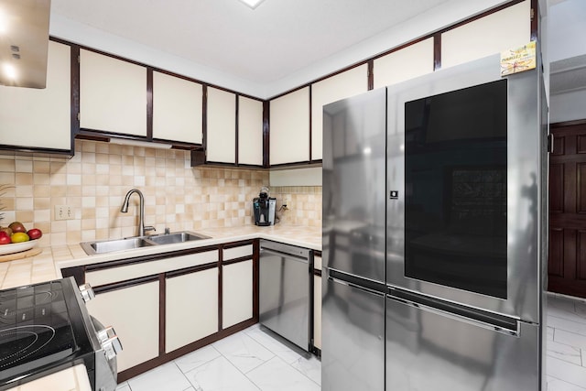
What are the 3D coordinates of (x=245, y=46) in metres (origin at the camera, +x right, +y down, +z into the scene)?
(-0.36, -1.15, 2.16)

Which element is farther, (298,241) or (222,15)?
(298,241)

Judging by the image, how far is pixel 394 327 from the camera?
134cm

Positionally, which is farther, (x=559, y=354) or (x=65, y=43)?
(x=559, y=354)

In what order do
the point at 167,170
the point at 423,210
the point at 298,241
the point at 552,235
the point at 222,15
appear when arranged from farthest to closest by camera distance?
1. the point at 552,235
2. the point at 167,170
3. the point at 298,241
4. the point at 222,15
5. the point at 423,210

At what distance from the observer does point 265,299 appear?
2467mm

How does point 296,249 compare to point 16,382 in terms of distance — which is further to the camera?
point 296,249

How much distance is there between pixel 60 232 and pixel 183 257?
894mm

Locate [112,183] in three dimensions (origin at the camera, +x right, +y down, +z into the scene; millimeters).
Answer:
(-1446, -95, 2238)

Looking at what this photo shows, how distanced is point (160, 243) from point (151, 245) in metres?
0.35

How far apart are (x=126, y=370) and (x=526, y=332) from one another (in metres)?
2.20

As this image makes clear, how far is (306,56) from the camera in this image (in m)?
2.34

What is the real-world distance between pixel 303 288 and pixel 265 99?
195 cm

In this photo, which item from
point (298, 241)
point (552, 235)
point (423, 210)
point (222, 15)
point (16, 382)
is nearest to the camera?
point (16, 382)

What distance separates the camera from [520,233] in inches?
39.5

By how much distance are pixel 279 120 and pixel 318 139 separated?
592mm

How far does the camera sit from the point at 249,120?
283cm

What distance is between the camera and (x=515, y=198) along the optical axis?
3.32ft

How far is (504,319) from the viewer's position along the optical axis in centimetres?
105

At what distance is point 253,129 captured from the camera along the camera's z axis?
286 centimetres

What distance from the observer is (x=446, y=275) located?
118 cm

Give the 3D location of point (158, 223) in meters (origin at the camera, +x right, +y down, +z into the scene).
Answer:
(-1.19, 0.25, 2.49)

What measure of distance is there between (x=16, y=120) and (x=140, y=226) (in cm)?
103
